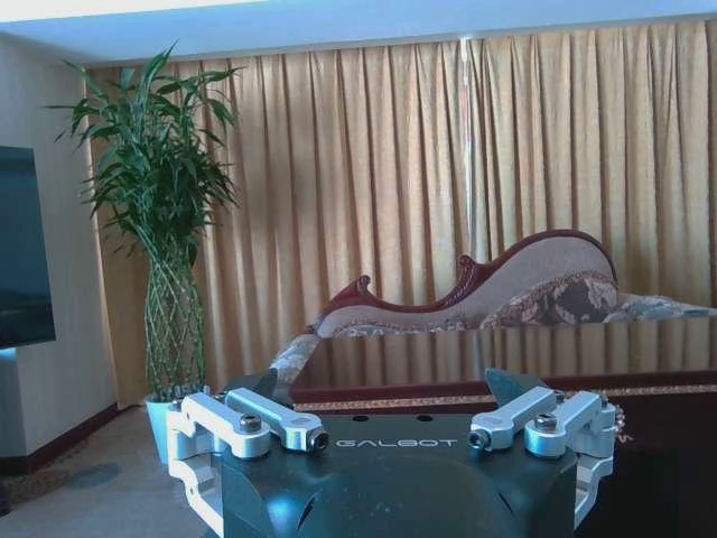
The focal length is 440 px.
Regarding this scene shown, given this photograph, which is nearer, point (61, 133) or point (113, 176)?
point (113, 176)

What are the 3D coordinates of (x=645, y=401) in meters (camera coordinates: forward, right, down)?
(0.813, 0.530, 0.236)

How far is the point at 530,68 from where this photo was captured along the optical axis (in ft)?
9.447

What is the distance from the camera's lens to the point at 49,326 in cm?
216.4

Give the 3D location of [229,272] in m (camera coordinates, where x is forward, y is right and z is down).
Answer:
(2.990, -0.891, -0.015)

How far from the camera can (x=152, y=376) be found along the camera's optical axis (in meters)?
2.247

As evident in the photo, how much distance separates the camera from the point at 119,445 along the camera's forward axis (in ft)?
8.347

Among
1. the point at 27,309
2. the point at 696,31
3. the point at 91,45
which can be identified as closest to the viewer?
the point at 27,309

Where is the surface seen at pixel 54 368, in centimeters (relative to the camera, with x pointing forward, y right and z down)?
(251.6, -176.3, 53.6)

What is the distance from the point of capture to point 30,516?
6.259ft

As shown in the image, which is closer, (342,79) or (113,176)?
(113,176)

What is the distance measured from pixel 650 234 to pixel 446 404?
9.073 ft

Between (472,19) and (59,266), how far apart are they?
2807mm

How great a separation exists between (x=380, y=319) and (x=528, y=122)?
1.707 meters

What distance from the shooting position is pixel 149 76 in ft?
6.820

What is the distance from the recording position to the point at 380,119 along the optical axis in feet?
9.493

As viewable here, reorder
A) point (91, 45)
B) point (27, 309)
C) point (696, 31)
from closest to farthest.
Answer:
point (27, 309) < point (91, 45) < point (696, 31)

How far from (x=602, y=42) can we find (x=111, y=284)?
363.2 cm

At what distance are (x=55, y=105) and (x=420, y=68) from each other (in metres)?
2.216

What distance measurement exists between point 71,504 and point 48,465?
0.534 m

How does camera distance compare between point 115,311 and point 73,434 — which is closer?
point 73,434

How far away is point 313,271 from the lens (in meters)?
2.999

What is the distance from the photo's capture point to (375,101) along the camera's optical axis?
289.3 cm
